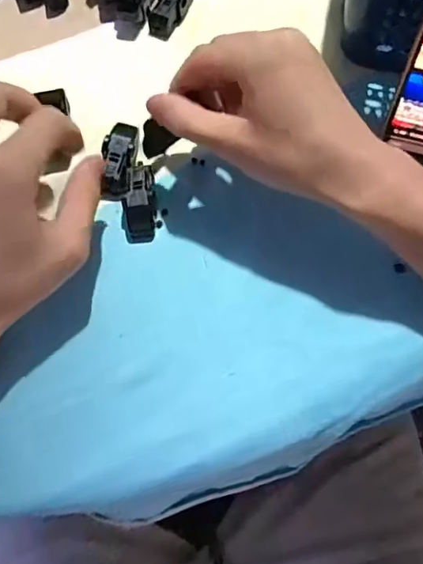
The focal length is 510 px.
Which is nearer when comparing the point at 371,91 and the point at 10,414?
the point at 10,414

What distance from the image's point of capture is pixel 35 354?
0.967ft

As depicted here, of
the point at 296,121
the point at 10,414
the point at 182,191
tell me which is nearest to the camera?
the point at 296,121

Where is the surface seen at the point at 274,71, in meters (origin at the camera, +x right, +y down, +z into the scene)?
(0.030, -0.102, 0.232)

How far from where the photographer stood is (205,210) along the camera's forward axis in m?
0.318

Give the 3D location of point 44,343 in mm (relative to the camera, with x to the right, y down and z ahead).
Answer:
(-91, 31, 296)

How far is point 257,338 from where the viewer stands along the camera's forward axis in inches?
11.83

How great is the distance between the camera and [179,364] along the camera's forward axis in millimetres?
305

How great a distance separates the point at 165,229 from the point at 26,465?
0.473 ft

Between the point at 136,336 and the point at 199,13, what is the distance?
246 millimetres

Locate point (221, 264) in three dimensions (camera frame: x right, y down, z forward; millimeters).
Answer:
(6, -13, 305)

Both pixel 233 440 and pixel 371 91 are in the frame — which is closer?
pixel 233 440

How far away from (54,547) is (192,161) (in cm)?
47.0

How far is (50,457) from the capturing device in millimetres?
296

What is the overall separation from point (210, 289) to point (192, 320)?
0.068 feet

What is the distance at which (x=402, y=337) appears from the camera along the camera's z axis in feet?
0.970

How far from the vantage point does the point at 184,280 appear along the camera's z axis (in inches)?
12.02

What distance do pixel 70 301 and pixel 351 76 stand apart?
0.241m

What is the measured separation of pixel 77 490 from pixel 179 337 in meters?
0.094

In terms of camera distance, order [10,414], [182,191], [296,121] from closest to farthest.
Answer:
[296,121] < [10,414] < [182,191]

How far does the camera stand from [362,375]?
29.5 cm

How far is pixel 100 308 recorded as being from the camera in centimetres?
30.4
